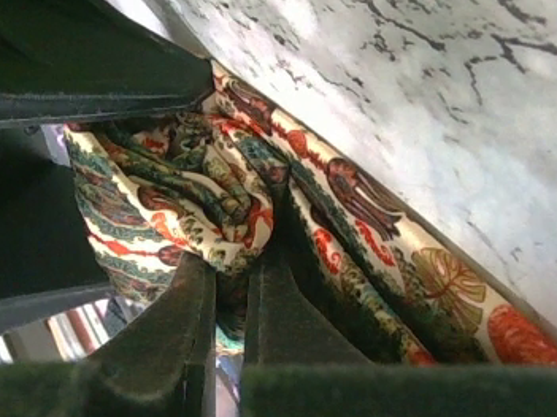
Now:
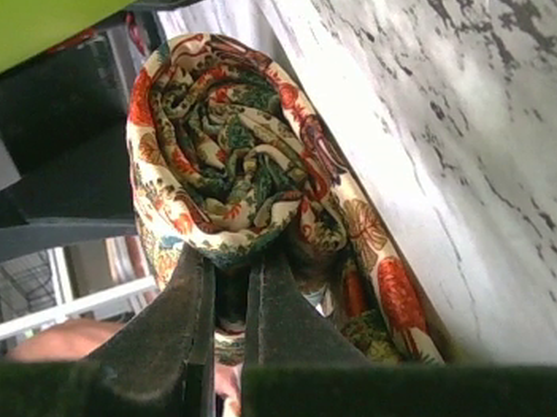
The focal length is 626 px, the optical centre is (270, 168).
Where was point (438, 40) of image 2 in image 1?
out of view
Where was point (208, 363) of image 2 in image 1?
on the gripper
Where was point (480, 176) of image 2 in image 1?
[316, 74]
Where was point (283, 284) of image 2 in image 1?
on the gripper
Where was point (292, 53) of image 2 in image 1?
hidden
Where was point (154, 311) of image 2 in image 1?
on the gripper
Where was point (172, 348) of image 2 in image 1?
on the gripper
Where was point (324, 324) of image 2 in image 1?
on the gripper
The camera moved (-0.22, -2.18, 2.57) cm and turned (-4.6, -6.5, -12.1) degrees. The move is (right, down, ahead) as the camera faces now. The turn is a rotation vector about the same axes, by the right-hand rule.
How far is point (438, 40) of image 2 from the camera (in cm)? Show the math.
In image 1: out of view, so can't triangulate
Depth by eye ≈ 7.5 cm
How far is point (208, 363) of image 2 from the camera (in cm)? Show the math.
In image 1: it moves with the camera, so can't triangulate
Depth by eye ≈ 7.7 cm
